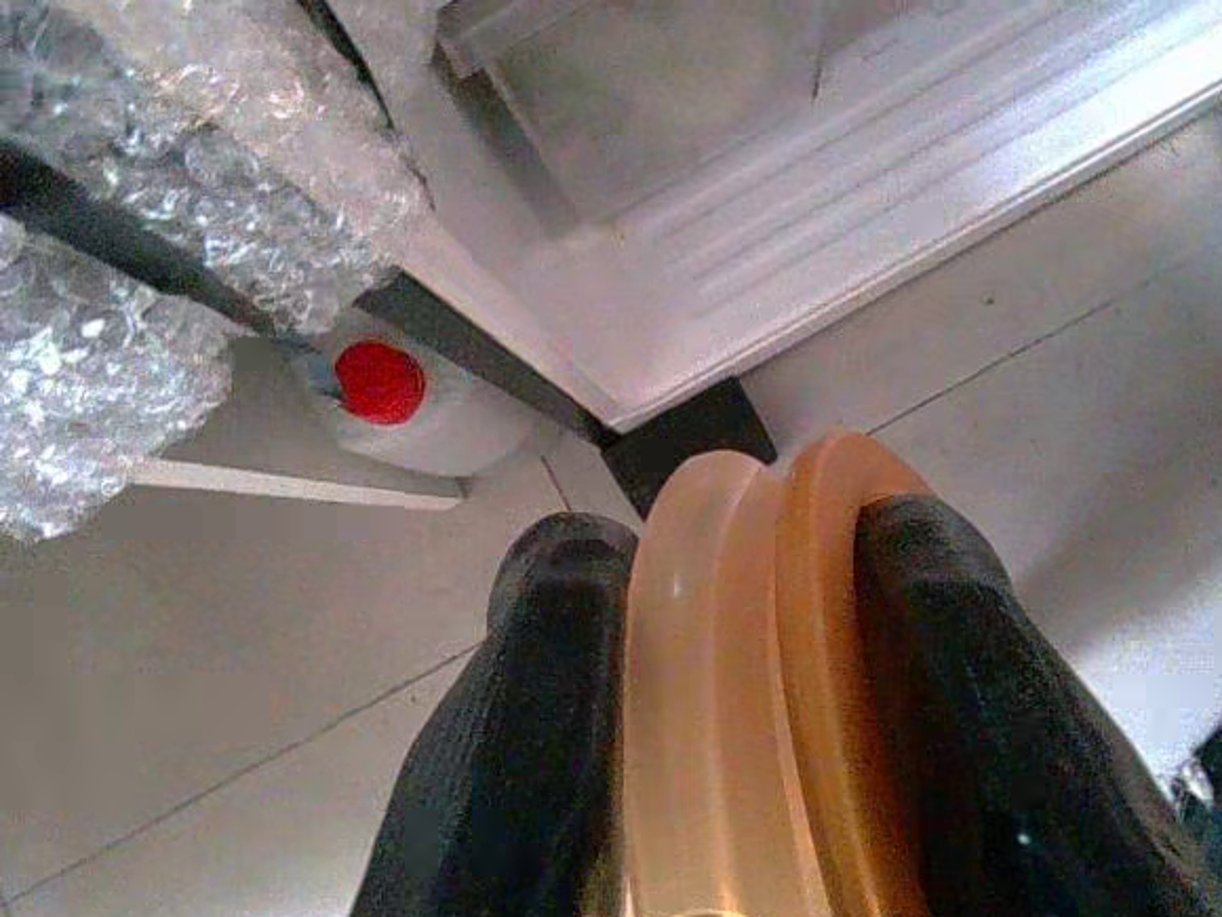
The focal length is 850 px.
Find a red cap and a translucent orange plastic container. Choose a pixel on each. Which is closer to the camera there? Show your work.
Red cap: pixel (390, 388), depth ~ 43.0 cm
Translucent orange plastic container: pixel (770, 738), depth ~ 7.1 cm
Compare the depths: 7.1 < 43.0
Closer: translucent orange plastic container
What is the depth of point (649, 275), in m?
0.549
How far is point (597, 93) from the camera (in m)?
0.426
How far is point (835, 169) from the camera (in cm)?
54.3
